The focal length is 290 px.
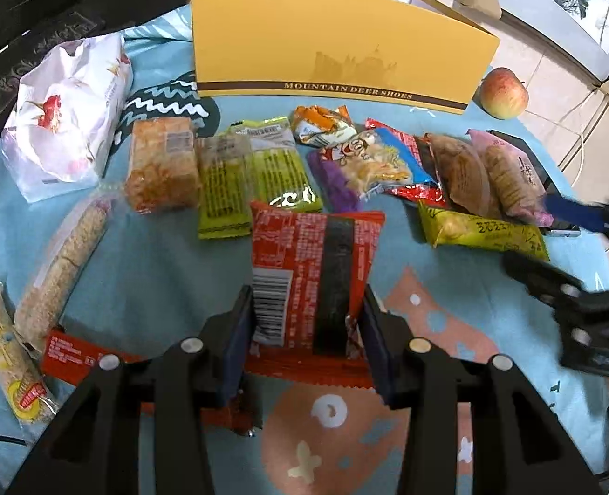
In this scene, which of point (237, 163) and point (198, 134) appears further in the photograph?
point (198, 134)

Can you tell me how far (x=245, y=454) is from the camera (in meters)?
0.111

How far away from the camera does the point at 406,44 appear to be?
216 mm

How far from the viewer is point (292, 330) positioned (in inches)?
4.11

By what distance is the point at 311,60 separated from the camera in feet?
0.747

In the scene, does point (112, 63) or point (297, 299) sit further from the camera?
point (112, 63)

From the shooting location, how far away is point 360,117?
0.259 metres

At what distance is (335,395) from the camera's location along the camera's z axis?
0.439 ft

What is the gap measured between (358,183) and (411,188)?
44mm

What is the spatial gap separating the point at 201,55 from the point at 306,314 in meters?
0.241

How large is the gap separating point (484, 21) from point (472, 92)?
13.78 inches

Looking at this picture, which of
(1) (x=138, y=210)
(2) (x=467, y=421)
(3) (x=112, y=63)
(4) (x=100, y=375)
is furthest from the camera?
(3) (x=112, y=63)

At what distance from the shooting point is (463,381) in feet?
0.220

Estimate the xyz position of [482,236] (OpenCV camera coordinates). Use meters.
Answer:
(0.126, -0.005, 0.176)

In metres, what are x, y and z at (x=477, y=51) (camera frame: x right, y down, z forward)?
(0.193, -0.209, 0.218)

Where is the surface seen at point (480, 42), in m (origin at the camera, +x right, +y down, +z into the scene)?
(0.193, -0.215, 0.206)

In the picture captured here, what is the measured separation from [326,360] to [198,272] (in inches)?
3.65

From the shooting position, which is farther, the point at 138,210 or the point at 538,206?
the point at 538,206

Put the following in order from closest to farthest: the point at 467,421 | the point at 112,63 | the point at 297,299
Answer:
the point at 297,299, the point at 467,421, the point at 112,63

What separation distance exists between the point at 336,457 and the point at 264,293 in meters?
0.093

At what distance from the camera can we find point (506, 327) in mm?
160

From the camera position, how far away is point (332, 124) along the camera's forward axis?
0.204m

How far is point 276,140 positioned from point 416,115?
0.590 ft
